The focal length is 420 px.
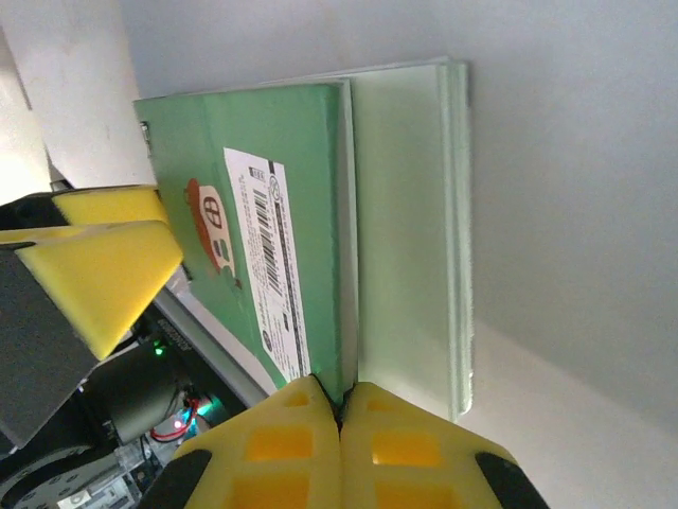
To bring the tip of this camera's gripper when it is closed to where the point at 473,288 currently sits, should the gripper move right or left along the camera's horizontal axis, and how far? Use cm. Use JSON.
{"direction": "right", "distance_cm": 3.1}

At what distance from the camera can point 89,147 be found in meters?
0.308

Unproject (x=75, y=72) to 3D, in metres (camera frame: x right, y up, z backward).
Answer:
(-0.165, 0.115, -0.261)

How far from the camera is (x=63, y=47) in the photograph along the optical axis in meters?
0.261

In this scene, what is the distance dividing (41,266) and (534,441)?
13.0 cm

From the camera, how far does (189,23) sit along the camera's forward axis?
145 mm

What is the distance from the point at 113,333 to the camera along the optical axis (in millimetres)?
114

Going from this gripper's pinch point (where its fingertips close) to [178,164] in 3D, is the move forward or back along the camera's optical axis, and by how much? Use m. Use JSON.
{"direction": "forward", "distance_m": 0.062}

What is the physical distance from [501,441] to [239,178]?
0.100 meters

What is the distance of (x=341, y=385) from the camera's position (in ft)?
0.286

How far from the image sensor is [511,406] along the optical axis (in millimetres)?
105

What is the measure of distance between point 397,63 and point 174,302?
26.4cm

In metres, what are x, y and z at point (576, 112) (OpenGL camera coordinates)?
(0.040, 0.024, -0.070)

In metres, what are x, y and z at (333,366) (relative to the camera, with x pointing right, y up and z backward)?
(-0.001, -0.024, -0.091)

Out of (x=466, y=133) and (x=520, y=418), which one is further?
(x=520, y=418)

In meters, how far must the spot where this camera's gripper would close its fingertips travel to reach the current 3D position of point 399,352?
0.025

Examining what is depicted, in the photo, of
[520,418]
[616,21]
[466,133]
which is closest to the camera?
[616,21]

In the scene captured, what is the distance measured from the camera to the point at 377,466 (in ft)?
0.197

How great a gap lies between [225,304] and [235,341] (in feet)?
0.289

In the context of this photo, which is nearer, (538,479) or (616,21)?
(616,21)

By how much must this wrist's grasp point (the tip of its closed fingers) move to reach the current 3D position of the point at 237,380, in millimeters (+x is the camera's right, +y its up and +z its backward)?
(-65, -47, -174)

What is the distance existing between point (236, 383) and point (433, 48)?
23.9 cm

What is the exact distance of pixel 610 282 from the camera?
0.076 m

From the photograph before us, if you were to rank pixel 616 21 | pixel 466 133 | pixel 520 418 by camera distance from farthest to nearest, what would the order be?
pixel 520 418, pixel 466 133, pixel 616 21

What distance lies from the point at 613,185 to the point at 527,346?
0.041 metres

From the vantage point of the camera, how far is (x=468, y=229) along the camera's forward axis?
9.3 cm

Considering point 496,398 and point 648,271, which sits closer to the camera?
point 648,271
